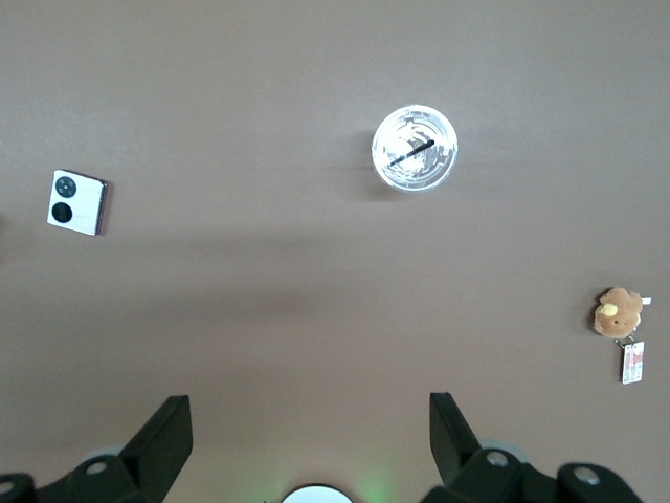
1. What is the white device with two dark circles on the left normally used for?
It is normally used for making calls, sending messages and taking photos.
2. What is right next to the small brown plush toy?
A small rectangular tag
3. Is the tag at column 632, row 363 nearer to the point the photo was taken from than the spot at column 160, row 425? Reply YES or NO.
NO.
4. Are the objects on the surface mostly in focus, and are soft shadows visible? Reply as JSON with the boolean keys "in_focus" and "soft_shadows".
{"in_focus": true, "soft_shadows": true}
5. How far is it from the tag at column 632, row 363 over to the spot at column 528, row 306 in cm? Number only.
19.8
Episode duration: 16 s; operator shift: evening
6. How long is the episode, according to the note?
16 s
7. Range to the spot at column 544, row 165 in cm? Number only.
59.6
